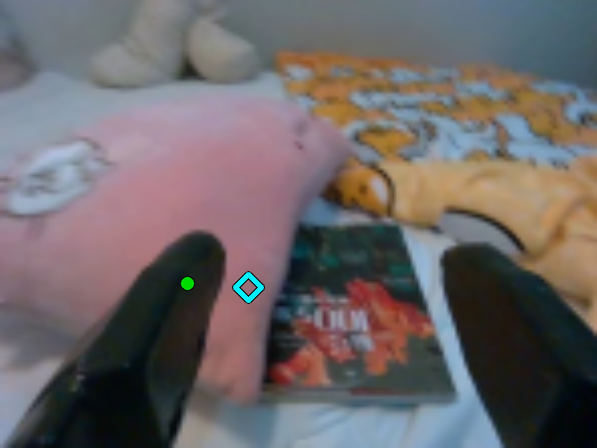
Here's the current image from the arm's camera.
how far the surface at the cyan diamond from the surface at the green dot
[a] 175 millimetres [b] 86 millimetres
a
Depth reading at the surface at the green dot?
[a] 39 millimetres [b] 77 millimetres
b
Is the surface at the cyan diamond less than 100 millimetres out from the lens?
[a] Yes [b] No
b
